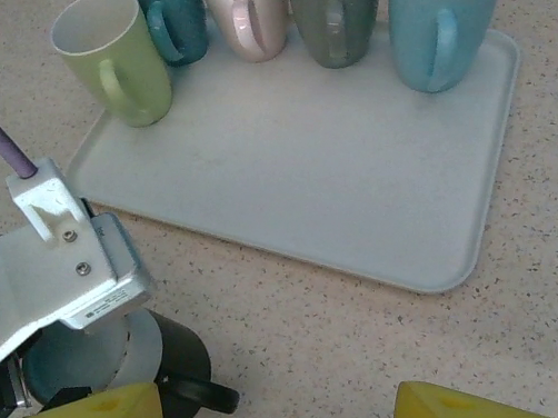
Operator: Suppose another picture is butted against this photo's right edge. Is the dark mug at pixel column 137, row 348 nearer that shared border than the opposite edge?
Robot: No
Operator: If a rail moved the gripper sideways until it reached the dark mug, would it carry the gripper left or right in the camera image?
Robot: Left
